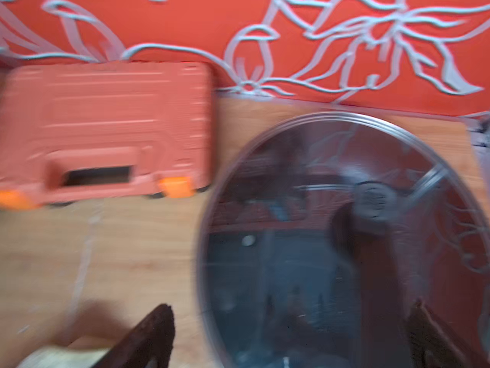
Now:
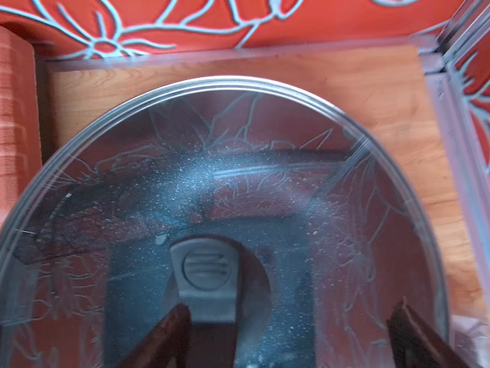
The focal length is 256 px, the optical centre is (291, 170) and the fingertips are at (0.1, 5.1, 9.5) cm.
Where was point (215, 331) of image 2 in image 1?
[384, 241]
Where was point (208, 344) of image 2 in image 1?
[380, 250]
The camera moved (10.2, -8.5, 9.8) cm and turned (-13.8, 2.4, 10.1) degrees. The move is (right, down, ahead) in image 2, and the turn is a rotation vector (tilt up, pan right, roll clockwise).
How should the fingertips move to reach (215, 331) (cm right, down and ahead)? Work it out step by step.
In image 1: (384, 241)
Lens distortion: small
Corrected for the turn = (384, 241) rotated by (13.8, -2.4, -10.1) degrees = (375, 162)
Shift in y = 162 - 331 = -169 px
Pixels from centre = 162 - 170 = -8 px
Depth = (focal length · move down - pixels from centre · move ahead) / shift = (256 · (-8.5) - (-8) · 9.8) / (-169) = (-2176 - (-78.4)) / (-169) = -2097.6 / (-169) = 12.4 cm
Right of the camera ≈ -3.7 cm
Down from the camera ≈ 7.2 cm
From the fingertips = (right, down, depth) - fingertips = (-3.7, 7.2, 12.4) - (0.1, 5.1, 9.5) = (-3.8, 2.1, 2.9) cm
Would closing now pinch that exact spot? no
